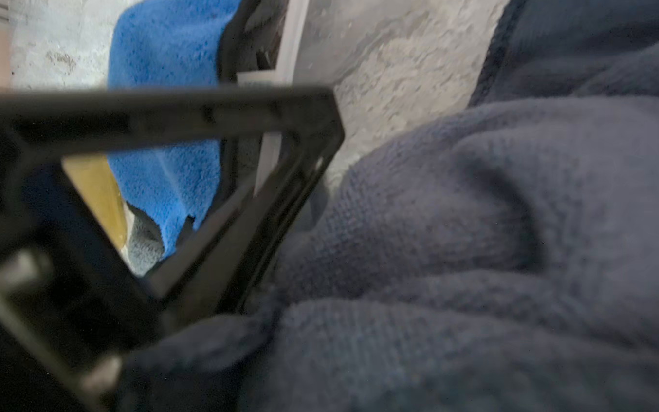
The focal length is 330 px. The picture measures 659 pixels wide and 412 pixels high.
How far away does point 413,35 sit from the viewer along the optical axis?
0.436 ft

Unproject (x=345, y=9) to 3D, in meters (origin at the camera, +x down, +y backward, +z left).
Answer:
(-0.086, -0.151, -0.007)

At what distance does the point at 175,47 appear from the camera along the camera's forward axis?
5.21 inches

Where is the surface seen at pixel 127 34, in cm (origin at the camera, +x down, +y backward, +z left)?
(-7.6, -14.8, 9.6)

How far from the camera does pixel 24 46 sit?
1.616 ft

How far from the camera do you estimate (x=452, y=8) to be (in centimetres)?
12.4

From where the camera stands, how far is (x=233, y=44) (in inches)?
4.87

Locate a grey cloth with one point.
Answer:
[523,259]

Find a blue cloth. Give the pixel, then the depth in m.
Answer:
(168,57), 0.137 m

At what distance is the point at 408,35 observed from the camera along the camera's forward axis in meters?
0.135

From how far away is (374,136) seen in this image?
14.5 cm

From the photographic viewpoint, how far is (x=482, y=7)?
0.389 feet
